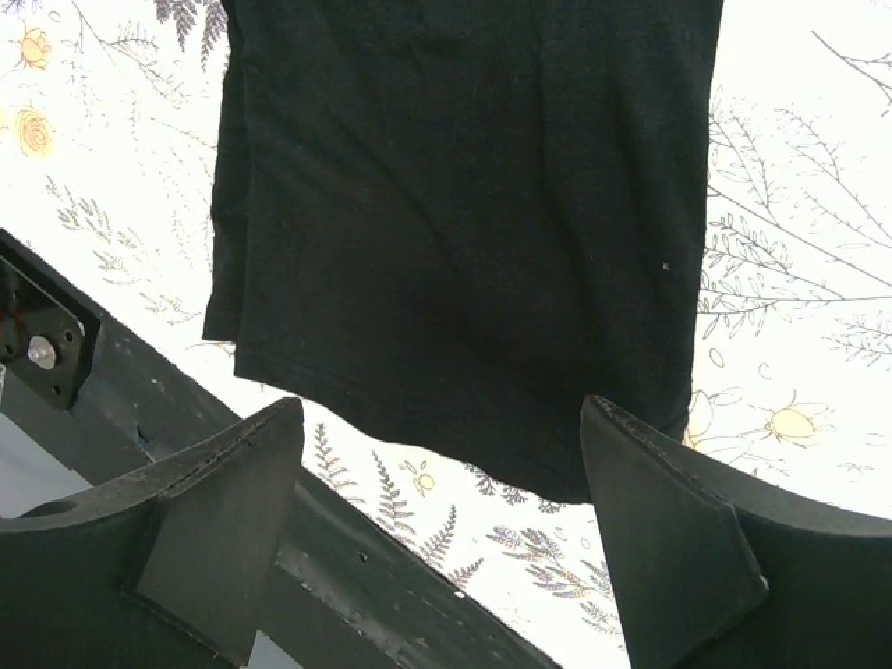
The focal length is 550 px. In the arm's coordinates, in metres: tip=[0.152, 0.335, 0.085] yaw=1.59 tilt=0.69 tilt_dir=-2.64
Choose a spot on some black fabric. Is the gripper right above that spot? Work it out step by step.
Black fabric: at (460, 212)
Going straight down, the gripper lands at: (501, 352)
Gap right in the image ≈ -0.015 m
Gap up in the image ≈ 0.050 m
Image right, in the arm's axes = (cos(yaw), sin(yaw)) = (cos(1.59), sin(1.59)) = (-0.019, 1.000)
Image up, in the arm's axes = (-sin(yaw), cos(yaw)) = (-1.000, -0.019)
Move = gap right × image right + gap up × image up = -0.015 × (-0.019, 1.000) + 0.050 × (-1.000, -0.019) = (-0.050, -0.016) m
Target = tip + move = (0.152, 0.335) + (-0.050, -0.016) = (0.102, 0.319) m
Distance to move = √((-0.050)² + (-0.016)²) = 0.052 m
Lined up (within 0.02 m)? 0.052 ≥ 0.02, so no
